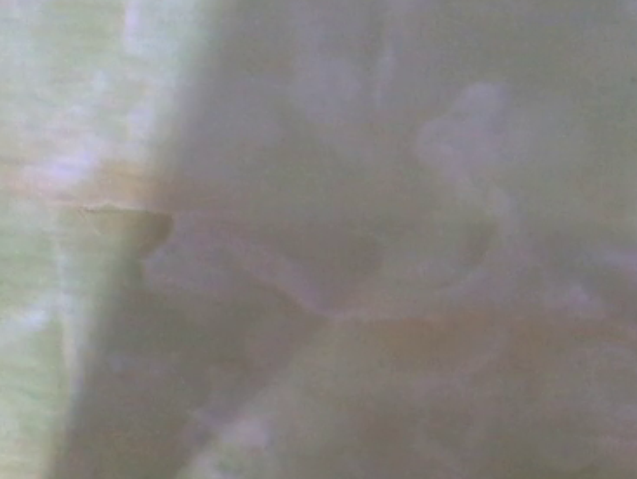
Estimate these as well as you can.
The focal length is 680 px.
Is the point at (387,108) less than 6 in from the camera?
yes
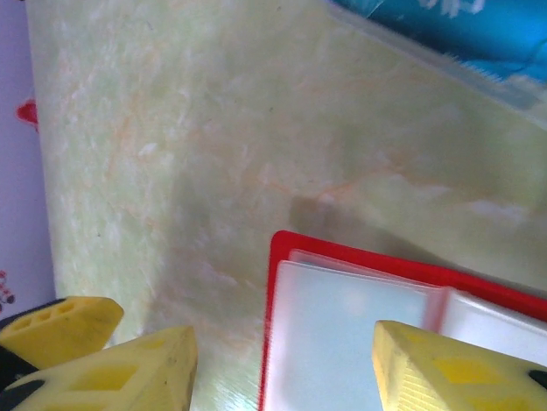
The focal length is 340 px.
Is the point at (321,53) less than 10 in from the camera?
yes
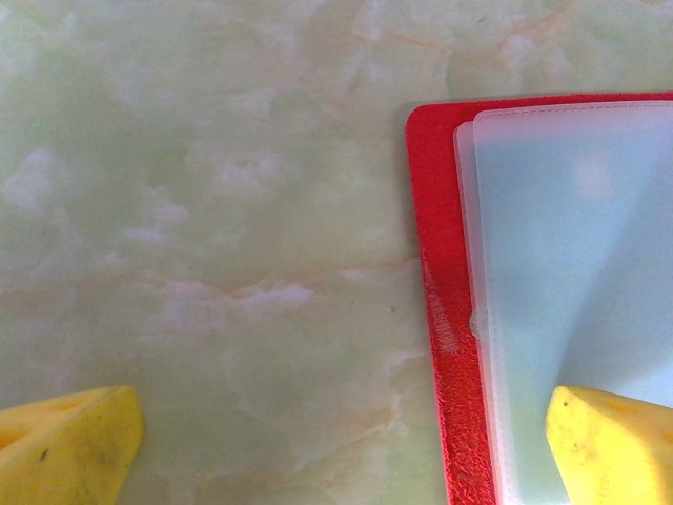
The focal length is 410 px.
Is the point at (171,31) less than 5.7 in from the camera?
yes
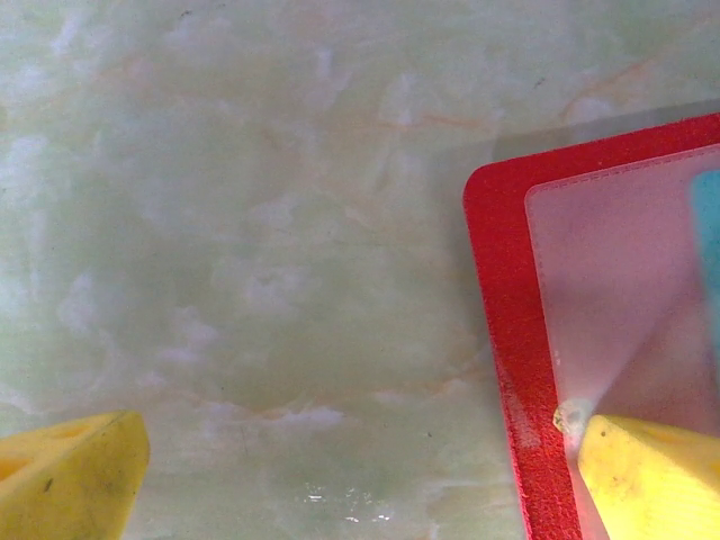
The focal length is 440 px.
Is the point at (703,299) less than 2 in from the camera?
no
